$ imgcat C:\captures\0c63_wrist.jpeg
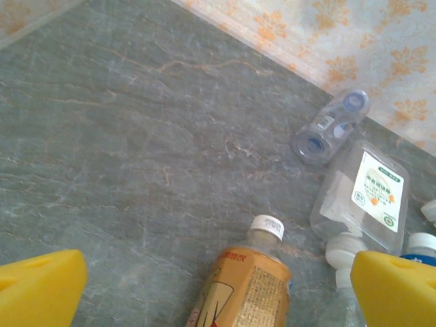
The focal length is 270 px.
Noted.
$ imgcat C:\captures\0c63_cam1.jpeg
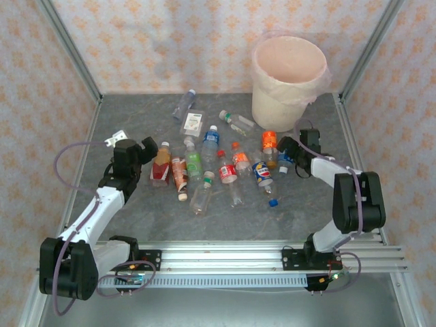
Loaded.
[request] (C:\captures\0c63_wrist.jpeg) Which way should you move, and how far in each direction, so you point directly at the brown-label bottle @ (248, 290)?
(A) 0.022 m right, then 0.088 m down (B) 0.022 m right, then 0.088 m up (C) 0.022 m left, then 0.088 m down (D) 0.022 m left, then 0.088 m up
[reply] (A)
